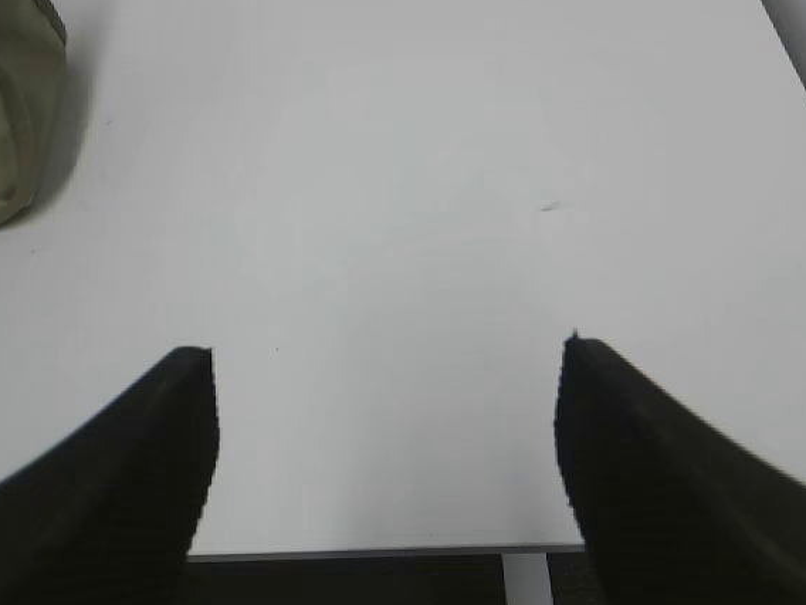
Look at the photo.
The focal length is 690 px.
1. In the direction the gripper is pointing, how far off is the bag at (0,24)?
Approx. 0.326 m.
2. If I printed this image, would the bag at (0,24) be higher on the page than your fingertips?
Yes.
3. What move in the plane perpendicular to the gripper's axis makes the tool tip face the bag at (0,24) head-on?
0.216 m left and 0.026 m up.
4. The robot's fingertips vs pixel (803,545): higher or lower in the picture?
Higher.
